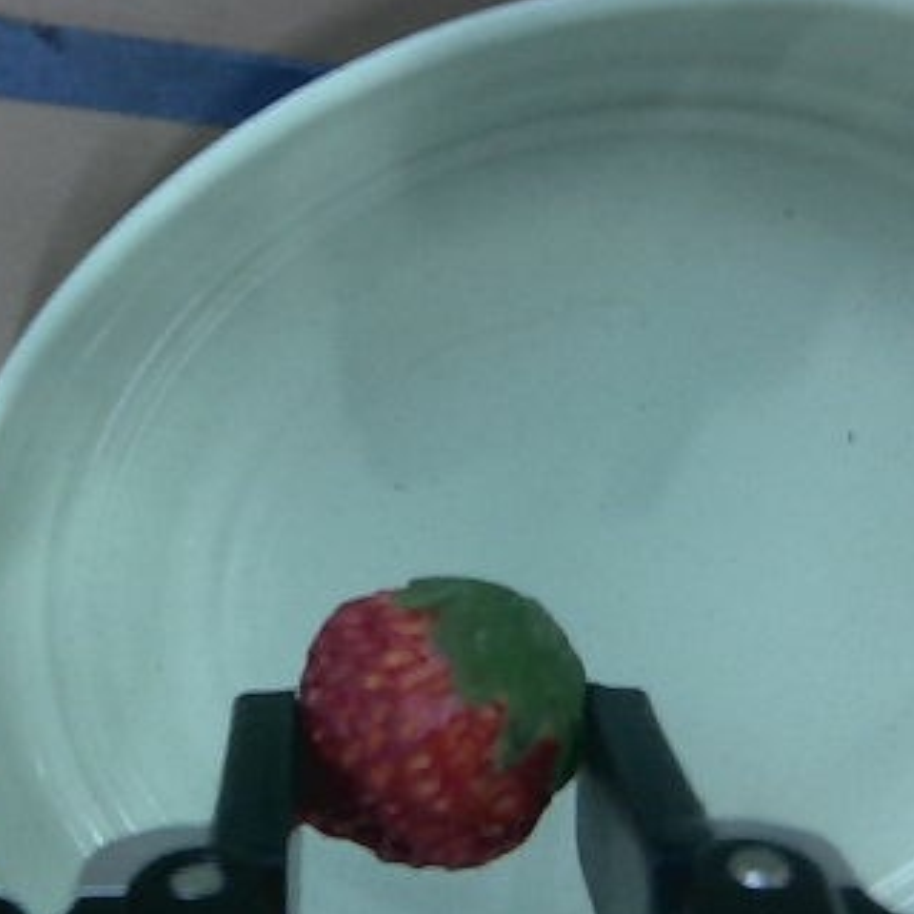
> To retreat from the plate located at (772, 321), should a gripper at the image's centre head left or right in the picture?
left
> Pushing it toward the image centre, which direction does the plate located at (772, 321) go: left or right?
left
